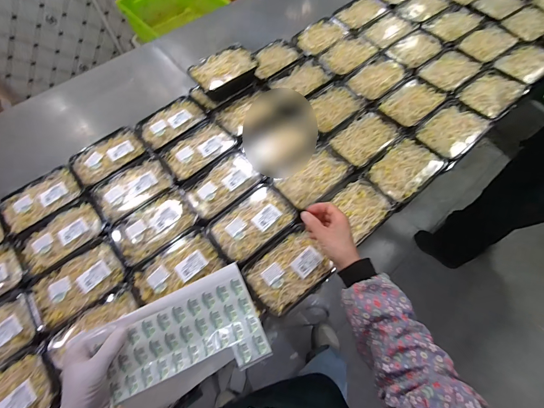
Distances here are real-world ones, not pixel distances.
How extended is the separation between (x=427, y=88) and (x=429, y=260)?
3.420ft

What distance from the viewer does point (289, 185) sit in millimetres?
666

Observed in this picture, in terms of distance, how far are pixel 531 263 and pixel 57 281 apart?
193.3 cm

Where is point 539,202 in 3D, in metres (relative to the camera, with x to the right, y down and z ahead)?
(0.988, -0.007, 1.087)

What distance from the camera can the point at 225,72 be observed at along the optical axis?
0.75 m

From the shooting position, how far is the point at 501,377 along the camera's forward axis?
1.38 meters

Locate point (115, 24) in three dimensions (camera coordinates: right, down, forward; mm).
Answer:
(-1127, -1285, 1931)

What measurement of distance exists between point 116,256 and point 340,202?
50.6 cm

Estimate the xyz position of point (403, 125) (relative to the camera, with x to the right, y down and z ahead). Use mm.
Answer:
(344, -208, 753)

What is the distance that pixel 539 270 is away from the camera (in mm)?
1431

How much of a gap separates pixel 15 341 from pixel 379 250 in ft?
5.06

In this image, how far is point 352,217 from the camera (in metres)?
0.62

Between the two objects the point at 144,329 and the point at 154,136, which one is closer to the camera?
the point at 144,329

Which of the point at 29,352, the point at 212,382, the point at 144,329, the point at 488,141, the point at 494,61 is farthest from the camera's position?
the point at 488,141

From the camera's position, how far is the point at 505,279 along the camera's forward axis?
146.7cm

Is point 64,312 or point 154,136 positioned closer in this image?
point 64,312

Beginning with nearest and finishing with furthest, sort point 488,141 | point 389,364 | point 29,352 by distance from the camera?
point 389,364, point 29,352, point 488,141

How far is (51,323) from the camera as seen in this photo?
0.53m

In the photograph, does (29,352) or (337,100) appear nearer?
(29,352)

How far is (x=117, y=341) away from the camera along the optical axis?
13.69 inches

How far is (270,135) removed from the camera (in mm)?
739

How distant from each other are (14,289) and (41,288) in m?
0.05

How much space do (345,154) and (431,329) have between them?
1.25 m
